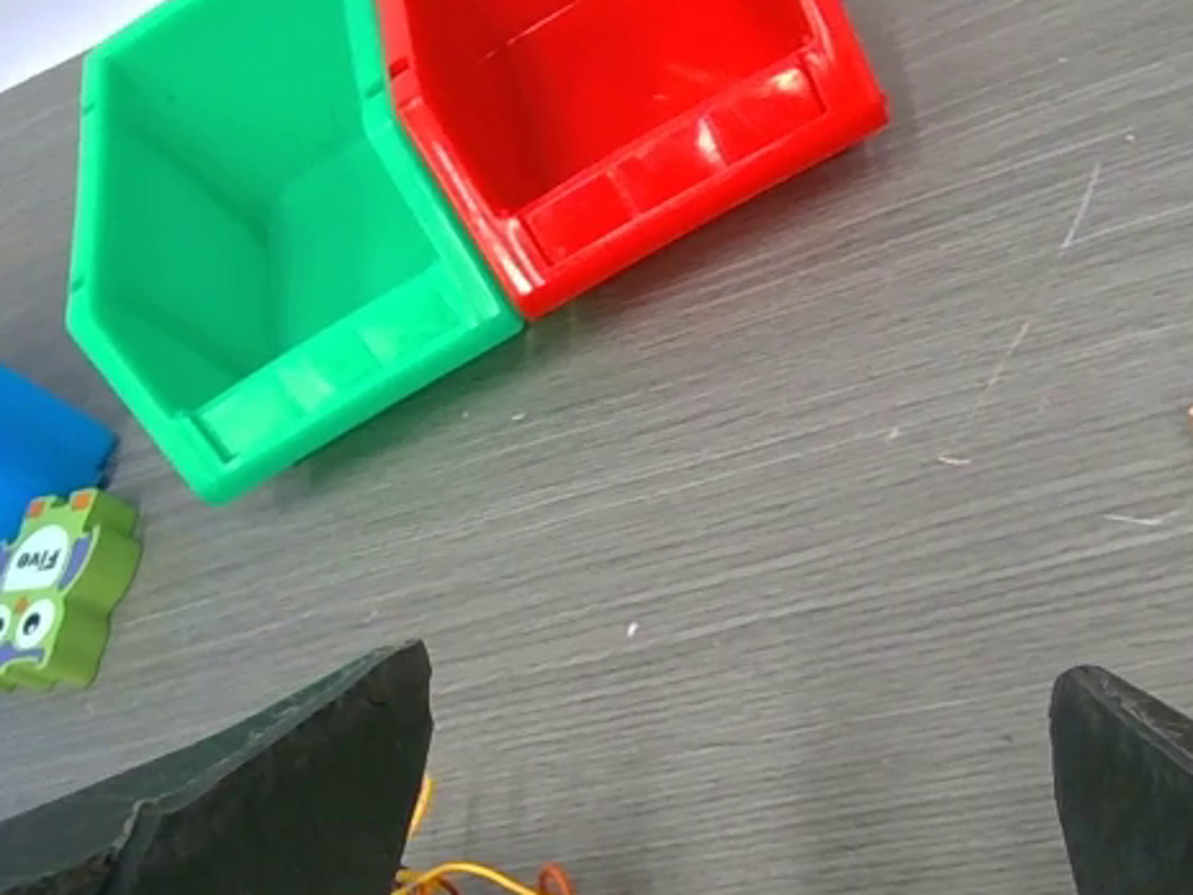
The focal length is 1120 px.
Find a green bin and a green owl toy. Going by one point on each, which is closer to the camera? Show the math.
Green bin: at (284, 294), depth ~ 42.5 cm
Green owl toy: at (57, 577), depth ~ 38.3 cm
Depths: 38.3 < 42.5
Closer: green owl toy
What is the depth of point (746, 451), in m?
0.310
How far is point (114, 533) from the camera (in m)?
0.389
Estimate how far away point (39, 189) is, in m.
0.552
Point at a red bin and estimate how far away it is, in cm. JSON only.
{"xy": [626, 70], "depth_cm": 39.7}
